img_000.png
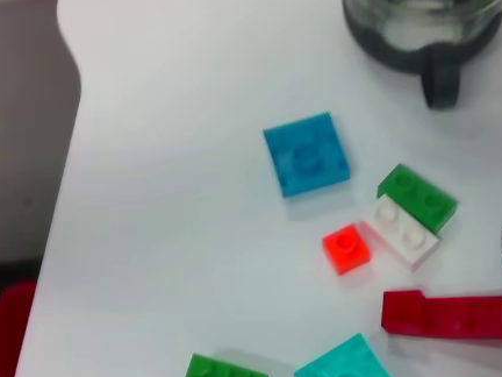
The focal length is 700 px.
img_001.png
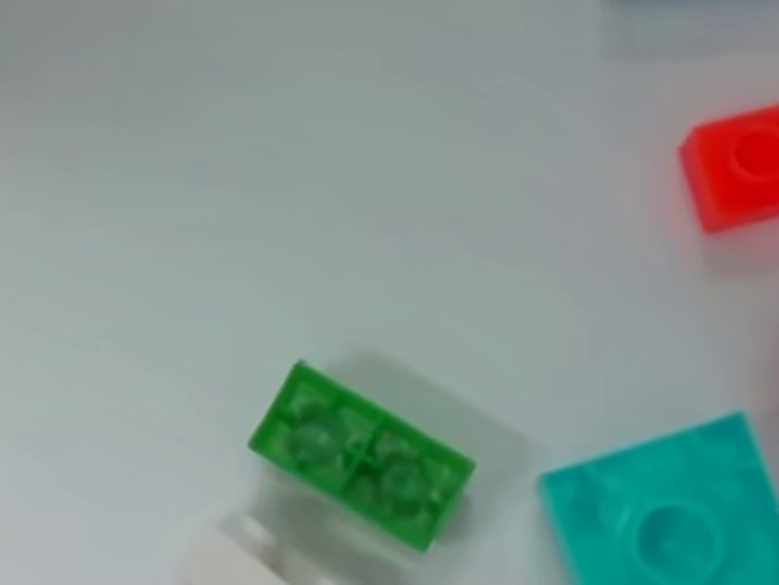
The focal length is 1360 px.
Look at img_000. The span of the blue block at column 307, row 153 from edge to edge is 3 centimetres.
